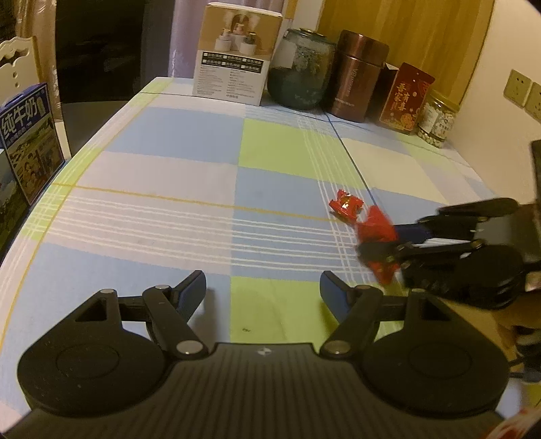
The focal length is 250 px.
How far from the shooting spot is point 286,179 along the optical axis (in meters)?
0.295

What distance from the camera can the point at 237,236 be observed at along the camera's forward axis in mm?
218

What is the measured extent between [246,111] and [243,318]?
357 millimetres

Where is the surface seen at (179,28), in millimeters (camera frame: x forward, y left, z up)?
(1025, 443, 986)

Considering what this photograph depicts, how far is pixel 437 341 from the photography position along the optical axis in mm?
53

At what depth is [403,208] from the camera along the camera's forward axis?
30.6 cm

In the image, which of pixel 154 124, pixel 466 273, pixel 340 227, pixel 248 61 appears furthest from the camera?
pixel 248 61

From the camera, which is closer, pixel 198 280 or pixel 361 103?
pixel 198 280

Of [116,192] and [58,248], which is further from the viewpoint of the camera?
[116,192]

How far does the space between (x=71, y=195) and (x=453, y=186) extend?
2.018 feet

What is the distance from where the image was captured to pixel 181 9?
0.952 m

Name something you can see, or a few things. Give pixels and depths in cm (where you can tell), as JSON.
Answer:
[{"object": "copper canister", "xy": [358, 78], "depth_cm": 44.2}, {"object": "blue milk carton", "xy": [27, 142]}, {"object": "glass jar", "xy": [301, 74]}, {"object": "white box", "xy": [237, 57], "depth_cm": 38.1}, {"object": "red box", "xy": [404, 98], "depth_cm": 46.9}]

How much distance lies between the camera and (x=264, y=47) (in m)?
0.369

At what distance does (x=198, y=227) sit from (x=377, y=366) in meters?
0.188

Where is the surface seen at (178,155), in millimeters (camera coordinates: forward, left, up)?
(286, 101, 70)

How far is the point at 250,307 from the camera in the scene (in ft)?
0.566

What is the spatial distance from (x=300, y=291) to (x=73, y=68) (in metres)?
0.810

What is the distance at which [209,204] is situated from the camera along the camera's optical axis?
238 mm
